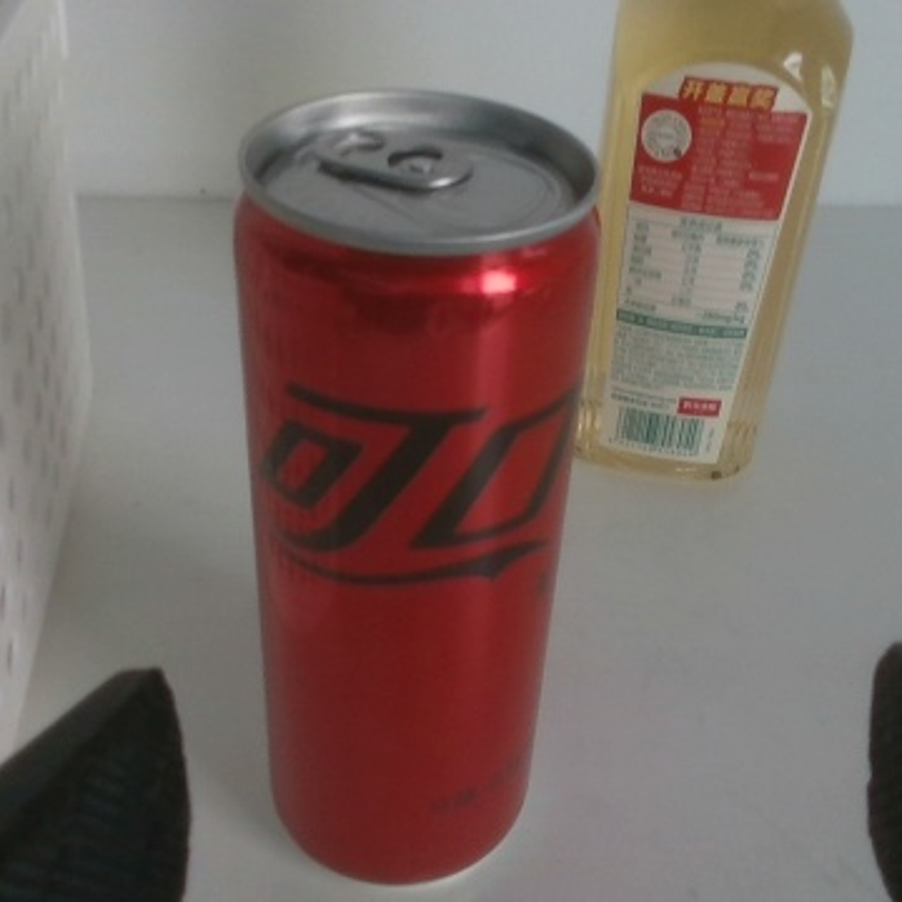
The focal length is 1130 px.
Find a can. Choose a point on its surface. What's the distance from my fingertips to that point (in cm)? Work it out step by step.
Where the fingertips would meet: pixel (530, 747), depth ≈ 11.9 cm
Can: pixel (414, 477), depth ≈ 16.8 cm
Forward = object depth - fingertip depth = 16.8 - 11.9 = 4.9 cm
Right of the fingertips ≈ -1.6 cm
Down from the fingertips ≈ -2.7 cm
Total distance = √(forward² + right² + down²) = √(4.9² + (-1.6)² + (-2.7)²) = 5.8 cm
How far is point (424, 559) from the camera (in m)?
0.178
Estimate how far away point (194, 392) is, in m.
0.382
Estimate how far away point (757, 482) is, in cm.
36.3
